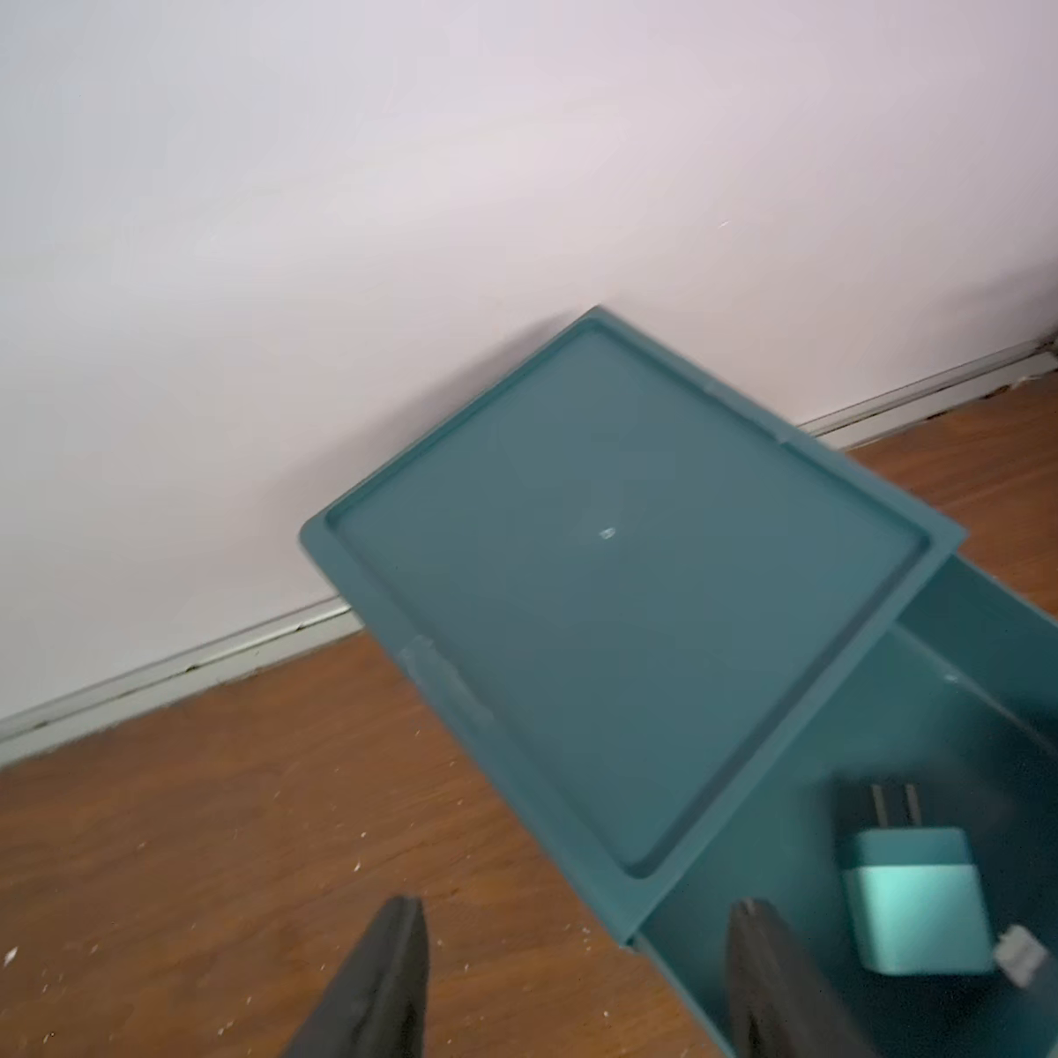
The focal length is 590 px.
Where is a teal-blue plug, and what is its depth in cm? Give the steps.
Pixel: (911, 872)
Edges: (847, 896), (977, 869)
Size in the image = sqrt((977 - 847)^2 + (896 - 869)^2) = 133 px
Actual size: about 4.9 cm
Depth = focal length * actual size / size in the image = 590 * 4.9 / 133 = 21.7 cm
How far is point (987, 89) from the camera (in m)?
0.36
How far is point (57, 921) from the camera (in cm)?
39.3
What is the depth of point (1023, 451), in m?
0.51
